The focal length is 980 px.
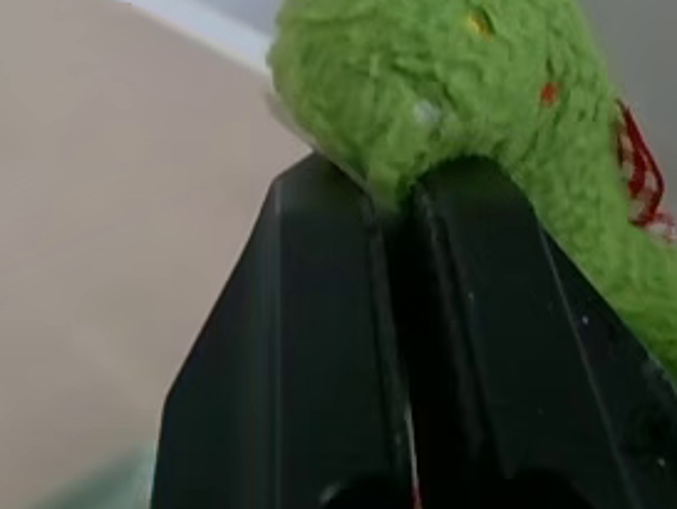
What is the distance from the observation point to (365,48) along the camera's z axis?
0.291 feet

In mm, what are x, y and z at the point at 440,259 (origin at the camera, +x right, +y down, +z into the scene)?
(8, 0, 76)

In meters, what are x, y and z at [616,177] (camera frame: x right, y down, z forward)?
(0.032, -0.009, 0.114)

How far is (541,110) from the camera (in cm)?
9.9

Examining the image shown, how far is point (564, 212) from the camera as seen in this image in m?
0.109

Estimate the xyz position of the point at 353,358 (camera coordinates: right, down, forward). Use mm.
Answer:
(1, 7, 66)

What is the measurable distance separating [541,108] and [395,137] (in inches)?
0.77

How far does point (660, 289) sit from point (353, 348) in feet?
0.219

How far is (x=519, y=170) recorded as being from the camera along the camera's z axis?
9.9 cm

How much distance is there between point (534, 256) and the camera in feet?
0.244

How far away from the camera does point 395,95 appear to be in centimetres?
8.7

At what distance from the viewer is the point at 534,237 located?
76 mm

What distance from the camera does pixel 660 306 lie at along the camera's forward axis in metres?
0.121

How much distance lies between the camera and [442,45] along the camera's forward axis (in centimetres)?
8.9
